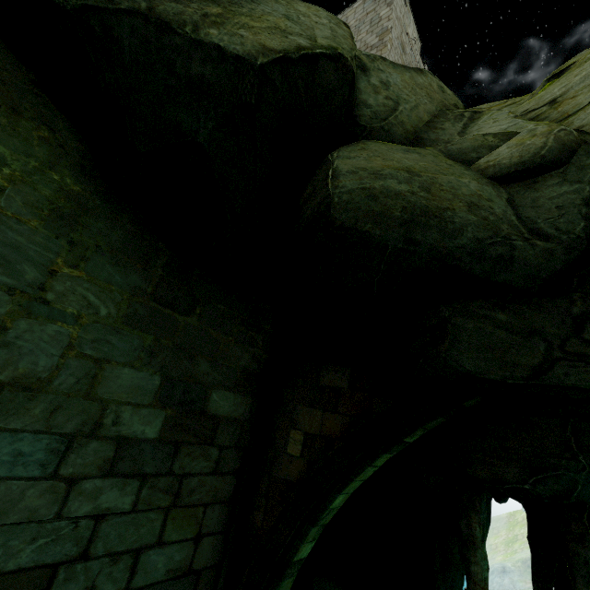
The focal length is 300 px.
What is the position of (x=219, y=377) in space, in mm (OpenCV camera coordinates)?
(-1291, 1418, 5070)

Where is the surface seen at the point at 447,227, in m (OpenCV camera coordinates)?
(1.69, -0.75, 3.26)

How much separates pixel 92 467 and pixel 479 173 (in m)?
5.98

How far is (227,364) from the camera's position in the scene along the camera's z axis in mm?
5215

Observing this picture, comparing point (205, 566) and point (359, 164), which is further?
point (205, 566)

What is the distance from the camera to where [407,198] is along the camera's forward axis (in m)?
3.22

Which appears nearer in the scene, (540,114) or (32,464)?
(32,464)

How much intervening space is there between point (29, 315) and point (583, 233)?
618 centimetres

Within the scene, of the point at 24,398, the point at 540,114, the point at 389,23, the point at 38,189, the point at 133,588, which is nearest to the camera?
the point at 24,398

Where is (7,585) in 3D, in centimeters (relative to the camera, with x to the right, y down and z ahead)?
(-284, 288, 292)

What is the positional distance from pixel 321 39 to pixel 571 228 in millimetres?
3583

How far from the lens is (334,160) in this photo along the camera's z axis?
3.51 meters

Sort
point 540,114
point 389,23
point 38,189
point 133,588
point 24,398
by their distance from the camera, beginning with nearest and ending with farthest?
point 24,398 < point 38,189 < point 133,588 < point 540,114 < point 389,23

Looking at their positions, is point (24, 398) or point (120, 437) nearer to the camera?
point (24, 398)

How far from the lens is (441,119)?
4.63 metres

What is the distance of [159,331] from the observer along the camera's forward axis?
4305 mm

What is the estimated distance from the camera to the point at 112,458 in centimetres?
372

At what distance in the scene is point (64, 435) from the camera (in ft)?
11.0

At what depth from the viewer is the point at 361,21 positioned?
41.9 ft

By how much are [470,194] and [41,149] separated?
5.00 m

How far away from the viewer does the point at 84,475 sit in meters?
3.47

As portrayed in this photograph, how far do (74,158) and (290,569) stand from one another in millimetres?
6568

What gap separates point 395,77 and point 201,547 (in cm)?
781
